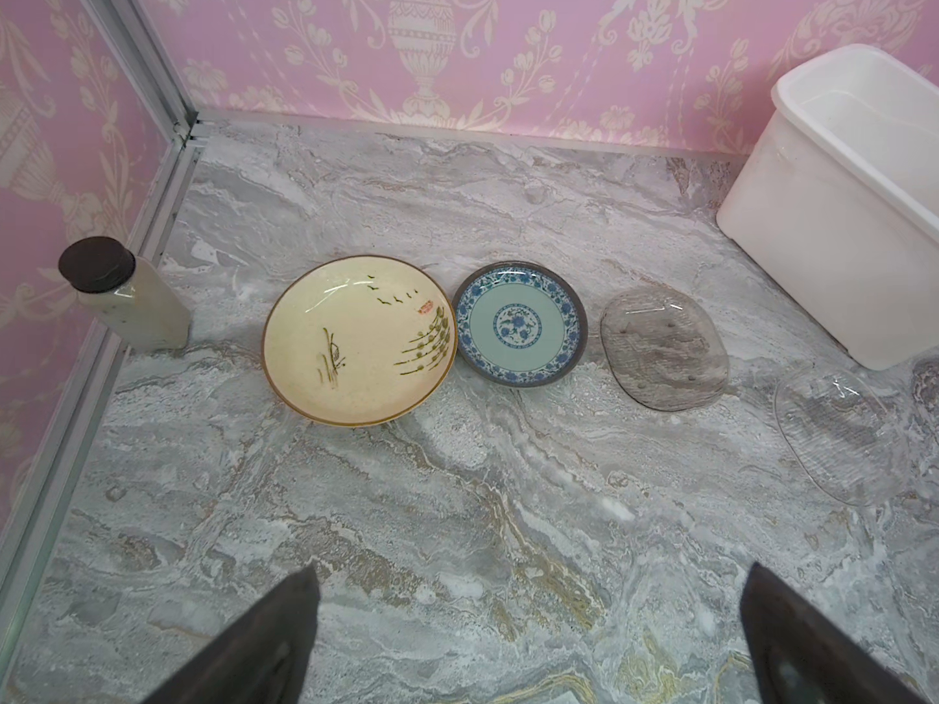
1. what depth is the teal plate at
(in millimetres) Tell me briefly.
497 millimetres, roughly.
2. Could you tell me whether the teal plate would fit into a gap 60 millimetres wide? True or false?
False
3. Work out how far the white plastic bin is from the camera's viewpoint. (in millimetres) Tell me briefly.
Its depth is about 418 millimetres.
